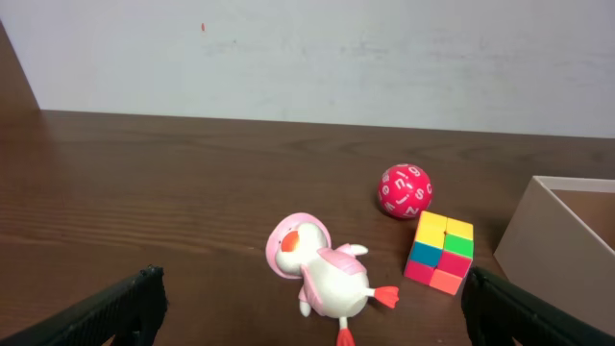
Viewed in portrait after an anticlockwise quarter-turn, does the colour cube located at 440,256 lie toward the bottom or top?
top
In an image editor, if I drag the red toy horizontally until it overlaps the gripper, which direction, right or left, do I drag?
left
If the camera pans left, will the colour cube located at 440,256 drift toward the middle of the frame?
no
